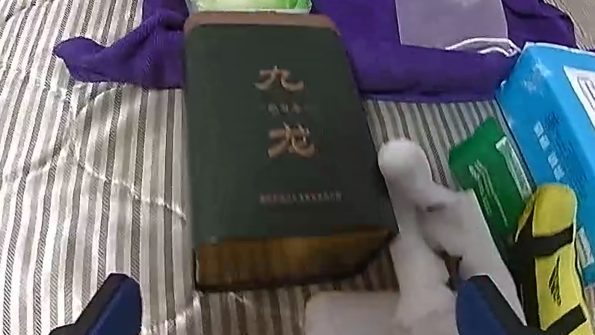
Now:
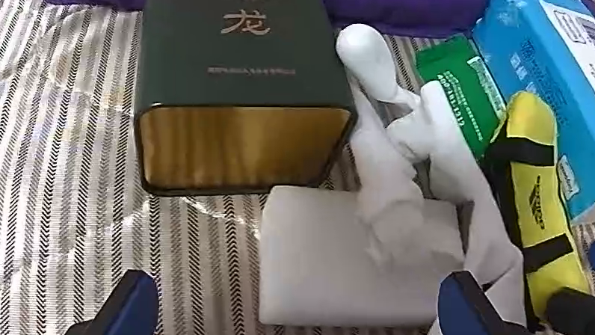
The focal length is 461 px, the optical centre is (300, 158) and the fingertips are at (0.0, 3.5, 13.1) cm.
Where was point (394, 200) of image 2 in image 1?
[430, 310]
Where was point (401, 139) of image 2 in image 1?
[434, 237]
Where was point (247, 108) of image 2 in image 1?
[297, 237]
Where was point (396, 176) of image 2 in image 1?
[432, 286]
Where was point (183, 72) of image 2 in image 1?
[234, 199]
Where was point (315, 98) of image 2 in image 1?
[359, 221]
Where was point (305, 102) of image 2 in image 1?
[350, 226]
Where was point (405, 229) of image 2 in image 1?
[439, 332]
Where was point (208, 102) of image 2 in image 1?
[262, 234]
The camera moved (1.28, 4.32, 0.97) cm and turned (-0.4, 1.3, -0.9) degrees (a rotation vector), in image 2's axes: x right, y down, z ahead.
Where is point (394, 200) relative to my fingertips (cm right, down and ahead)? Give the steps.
Same point in image 1: (430, 310)
Lens distortion: too large to triangulate
Depth by eye ≈ 15.8 cm
Right of the camera = (x − centre x) × depth ÷ focal length = (394 − 300) × 15.8 ÷ 461 = 3.2 cm
Down from the camera = (y − centre y) × depth ÷ focal length = (200 − 158) × 15.8 ÷ 461 = 1.4 cm
From the fingertips = (right, down, depth) − fingertips = (3.2, 1.4, 15.8) − (0.0, 3.5, 13.1) = (3.2, -2.1, 2.7) cm
Is that point where the fingertips would close? no
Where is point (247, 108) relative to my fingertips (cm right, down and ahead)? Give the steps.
Same point in image 1: (297, 237)
Lens distortion: small
With the camera's turn undone = (297, 237) rotated by (0.4, -1.3, 0.9) degrees = (285, 234)
Shift in y = 234 − 108 = 126 px
Pixels from centre = 234 − 158 = 76 px
Depth = (focal length × move down − pixels from centre × move ahead) ÷ shift = (461 × 4.32 − 76 × 0.97) ÷ 126 = (1991.52 − 73.72) ÷ 126 = 1917.8 ÷ 126 = 15.2 cm
Right of the camera = (x − centre x) × depth ÷ focal length = (247 − 300) × 15.2 ÷ 461 = -1.7 cm
Down from the camera = (y − centre y) × depth ÷ focal length = (108 − 158) × 15.2 ÷ 461 = -1.6 cm
From the fingertips = (right, down, depth) − fingertips = (-1.7, -1.6, 15.2) − (0.0, 3.5, 13.1) = (-1.7, -5.1, 2.1) cm
Is that point where the fingertips would close? no
